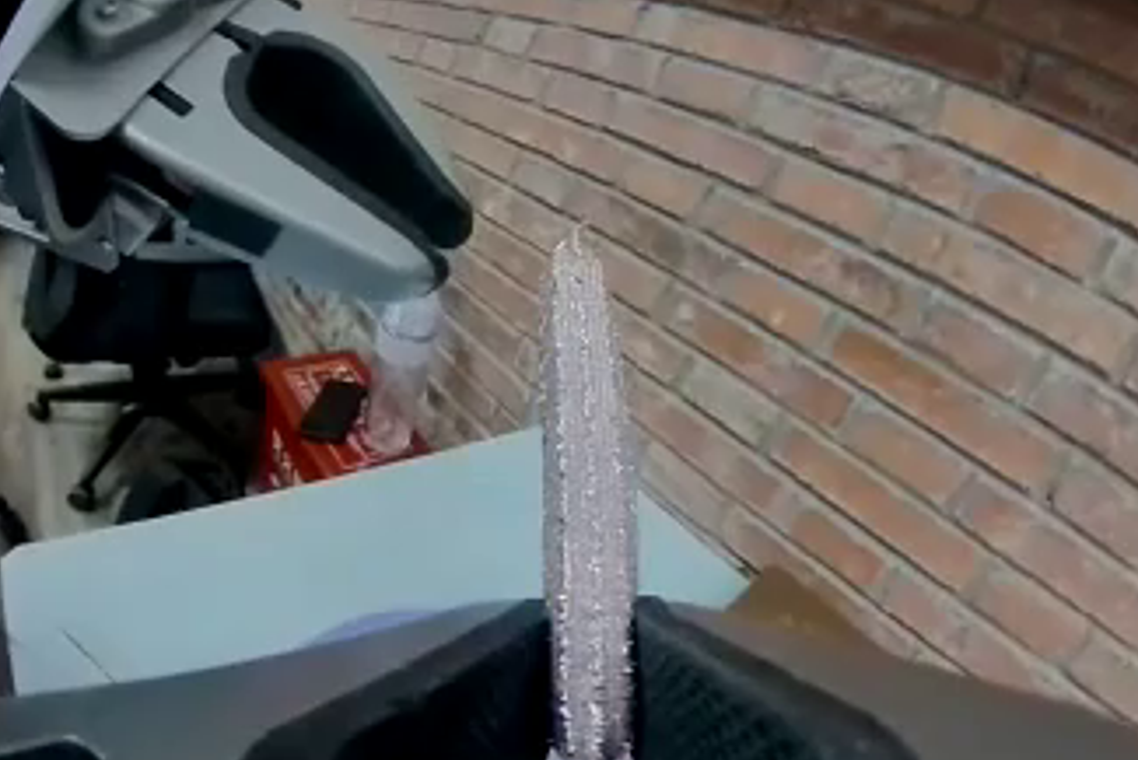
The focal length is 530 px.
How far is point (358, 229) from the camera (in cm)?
14.8
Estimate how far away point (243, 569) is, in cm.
35.4
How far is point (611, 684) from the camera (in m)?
0.10
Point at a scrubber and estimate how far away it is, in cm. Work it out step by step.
Position in the image: (583, 471)
Edge pixels: (544, 511), (635, 511)
Apparent size = 635 - 544 = 91 px
Physical size ≈ 1.9 cm
Depth = focal length · physical size / apparent size = 530 · 1.9 / 91 = 11.1 cm
